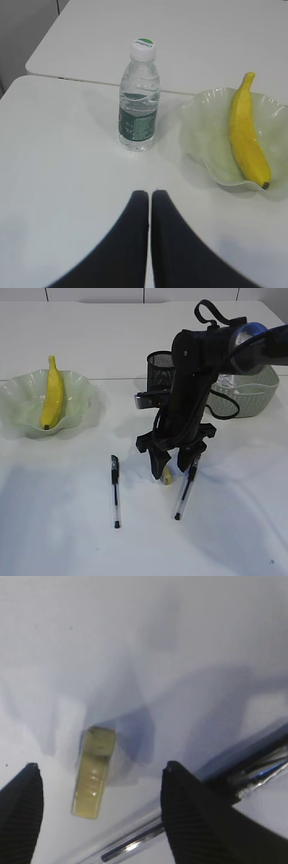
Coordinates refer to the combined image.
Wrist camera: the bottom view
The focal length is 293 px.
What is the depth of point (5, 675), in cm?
13.0
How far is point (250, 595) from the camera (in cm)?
10.2
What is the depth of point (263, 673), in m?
0.11
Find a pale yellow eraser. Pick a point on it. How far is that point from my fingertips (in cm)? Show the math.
Where the fingertips would meet: at (100, 770), depth ≈ 12.1 cm
Pale yellow eraser: at (94, 780), depth ≈ 11.6 cm
Forward = object depth - fingertip depth = 11.6 - 12.1 = -0.5 cm
Right of the fingertips ≈ -0.3 cm
Down from the fingertips ≈ 0.3 cm
Total distance = √(forward² + right² + down²) = √((-0.5)² + (-0.3)² + 0.3²) = 0.7 cm
